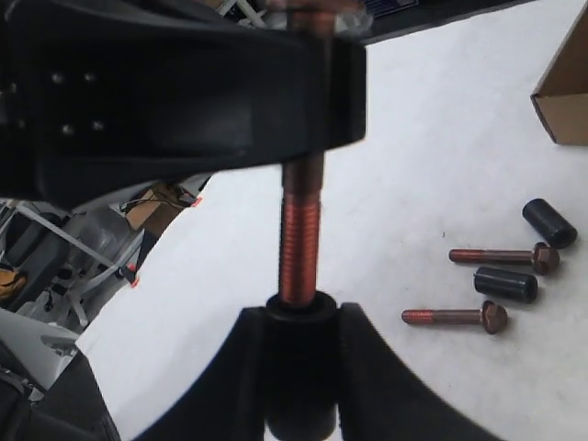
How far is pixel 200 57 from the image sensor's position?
95 millimetres

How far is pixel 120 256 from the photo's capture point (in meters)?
2.706

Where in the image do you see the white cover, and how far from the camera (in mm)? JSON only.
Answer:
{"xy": [441, 148], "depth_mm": 440}

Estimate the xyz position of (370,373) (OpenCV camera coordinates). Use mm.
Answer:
(13, 31, 82)

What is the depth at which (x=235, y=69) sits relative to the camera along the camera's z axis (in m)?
0.092

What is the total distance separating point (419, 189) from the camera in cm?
42.3

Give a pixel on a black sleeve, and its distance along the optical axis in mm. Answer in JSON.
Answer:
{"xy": [299, 317], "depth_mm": 103}

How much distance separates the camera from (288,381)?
0.104m

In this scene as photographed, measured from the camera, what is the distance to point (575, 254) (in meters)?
0.293

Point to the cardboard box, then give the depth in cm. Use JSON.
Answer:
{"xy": [565, 87], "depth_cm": 33.6}

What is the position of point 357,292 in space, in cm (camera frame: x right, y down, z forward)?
(5.2, 7.9, 38.9)

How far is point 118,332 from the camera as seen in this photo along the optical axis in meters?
0.608

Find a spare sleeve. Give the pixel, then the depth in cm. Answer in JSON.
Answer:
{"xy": [550, 223], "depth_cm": 30.2}

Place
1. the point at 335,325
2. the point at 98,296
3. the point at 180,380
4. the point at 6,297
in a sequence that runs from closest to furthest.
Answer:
the point at 335,325 < the point at 180,380 < the point at 6,297 < the point at 98,296

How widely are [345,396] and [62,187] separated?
0.321 feet

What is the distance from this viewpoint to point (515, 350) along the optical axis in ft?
0.915

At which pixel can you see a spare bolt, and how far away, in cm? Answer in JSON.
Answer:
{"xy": [501, 256], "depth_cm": 32.0}

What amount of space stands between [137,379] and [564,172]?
472 millimetres

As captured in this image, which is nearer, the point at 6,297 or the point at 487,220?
the point at 487,220

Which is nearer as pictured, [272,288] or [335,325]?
[335,325]

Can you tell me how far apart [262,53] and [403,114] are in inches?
17.98

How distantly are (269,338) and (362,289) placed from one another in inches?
11.65
